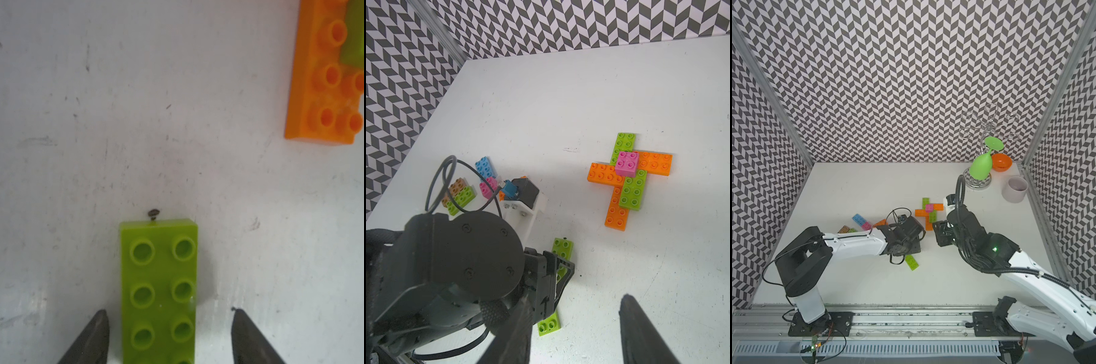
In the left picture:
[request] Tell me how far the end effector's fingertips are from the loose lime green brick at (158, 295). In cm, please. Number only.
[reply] 1.4
